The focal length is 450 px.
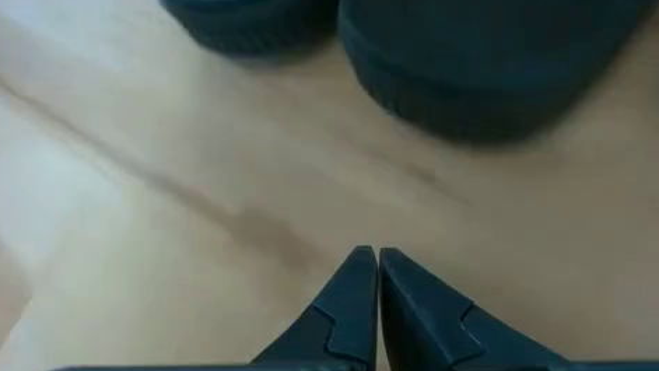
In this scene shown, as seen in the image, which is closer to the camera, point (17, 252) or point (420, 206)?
point (420, 206)

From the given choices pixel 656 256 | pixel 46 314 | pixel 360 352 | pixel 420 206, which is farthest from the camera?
pixel 46 314

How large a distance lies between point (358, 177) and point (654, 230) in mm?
81

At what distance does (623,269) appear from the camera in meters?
0.110

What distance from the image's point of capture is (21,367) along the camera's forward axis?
0.566ft

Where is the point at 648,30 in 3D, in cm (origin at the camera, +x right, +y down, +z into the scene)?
(9.1, -4.4, 12.7)

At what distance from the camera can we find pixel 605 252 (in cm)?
11.3

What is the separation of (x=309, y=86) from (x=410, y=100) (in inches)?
2.06

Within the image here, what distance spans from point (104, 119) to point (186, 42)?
0.050 metres

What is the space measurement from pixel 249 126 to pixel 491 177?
0.290ft

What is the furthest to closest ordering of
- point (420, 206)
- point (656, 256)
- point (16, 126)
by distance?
point (16, 126)
point (420, 206)
point (656, 256)

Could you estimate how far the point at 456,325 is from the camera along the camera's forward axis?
68 mm

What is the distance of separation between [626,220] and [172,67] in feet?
0.578

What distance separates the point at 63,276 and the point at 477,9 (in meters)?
0.176

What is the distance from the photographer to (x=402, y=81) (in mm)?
121

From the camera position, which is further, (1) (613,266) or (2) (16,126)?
(2) (16,126)

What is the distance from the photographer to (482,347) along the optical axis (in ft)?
0.201

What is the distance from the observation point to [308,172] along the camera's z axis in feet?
0.506

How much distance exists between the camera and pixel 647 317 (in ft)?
0.344

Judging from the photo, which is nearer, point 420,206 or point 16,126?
point 420,206

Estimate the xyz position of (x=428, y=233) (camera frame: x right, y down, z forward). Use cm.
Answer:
(2.9, 1.4, 13.2)

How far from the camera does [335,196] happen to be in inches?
5.80

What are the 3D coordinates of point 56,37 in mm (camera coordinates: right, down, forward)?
(-142, -77, 242)
